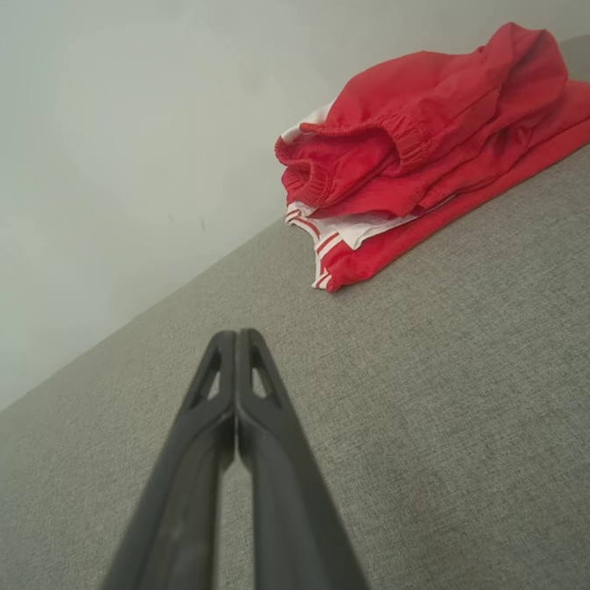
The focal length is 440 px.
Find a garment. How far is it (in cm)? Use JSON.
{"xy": [438, 140], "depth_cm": 24.4}
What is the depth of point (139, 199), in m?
0.562
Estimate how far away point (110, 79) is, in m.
0.491
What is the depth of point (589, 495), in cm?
14.1
